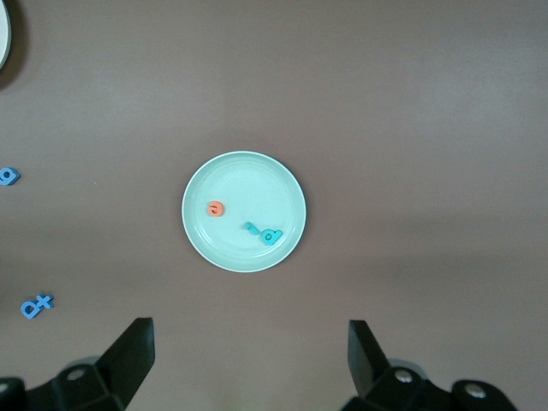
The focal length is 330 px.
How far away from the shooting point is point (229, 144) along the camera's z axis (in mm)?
535

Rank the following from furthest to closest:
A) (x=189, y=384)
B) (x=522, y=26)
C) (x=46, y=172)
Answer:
(x=189, y=384) > (x=46, y=172) > (x=522, y=26)

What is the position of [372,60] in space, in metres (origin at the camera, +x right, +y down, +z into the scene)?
(0.147, -0.225, 0.506)

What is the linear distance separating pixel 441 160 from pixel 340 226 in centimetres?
19.3

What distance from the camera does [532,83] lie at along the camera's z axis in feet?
1.66

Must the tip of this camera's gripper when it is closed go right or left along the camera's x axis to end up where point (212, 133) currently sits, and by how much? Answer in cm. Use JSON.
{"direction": "left", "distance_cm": 9.1}

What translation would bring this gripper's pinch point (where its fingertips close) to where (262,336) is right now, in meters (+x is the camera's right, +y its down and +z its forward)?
(-0.014, 0.174, 0.435)

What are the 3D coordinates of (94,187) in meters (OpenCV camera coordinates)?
(-0.306, -0.032, 0.555)

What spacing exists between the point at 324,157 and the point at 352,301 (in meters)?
0.26

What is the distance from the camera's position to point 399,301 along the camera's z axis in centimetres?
57.9

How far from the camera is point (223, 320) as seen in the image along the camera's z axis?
59.5 centimetres

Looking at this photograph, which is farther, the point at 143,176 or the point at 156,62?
the point at 143,176

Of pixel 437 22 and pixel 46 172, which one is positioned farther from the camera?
pixel 46 172

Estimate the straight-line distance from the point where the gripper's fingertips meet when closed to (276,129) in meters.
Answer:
0.41

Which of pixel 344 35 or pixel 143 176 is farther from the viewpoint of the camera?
pixel 143 176

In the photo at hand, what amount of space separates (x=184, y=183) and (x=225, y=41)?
23.2 cm

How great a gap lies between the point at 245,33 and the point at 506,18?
1.282ft

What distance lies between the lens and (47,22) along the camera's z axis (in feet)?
1.67

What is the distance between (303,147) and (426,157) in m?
0.20

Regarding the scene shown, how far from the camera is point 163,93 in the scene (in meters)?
0.52

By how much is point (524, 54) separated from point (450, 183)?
0.22 meters

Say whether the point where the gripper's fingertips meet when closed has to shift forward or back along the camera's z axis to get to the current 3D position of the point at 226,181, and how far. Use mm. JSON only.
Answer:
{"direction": "forward", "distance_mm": 376}

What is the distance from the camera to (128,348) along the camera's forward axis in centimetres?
12.3

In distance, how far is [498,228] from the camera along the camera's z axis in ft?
1.80

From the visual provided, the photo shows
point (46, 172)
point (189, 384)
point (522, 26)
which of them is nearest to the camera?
point (522, 26)

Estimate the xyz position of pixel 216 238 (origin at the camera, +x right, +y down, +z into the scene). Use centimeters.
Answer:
(-10.1, 5.3, 55.9)

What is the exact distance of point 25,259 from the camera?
22.96 inches
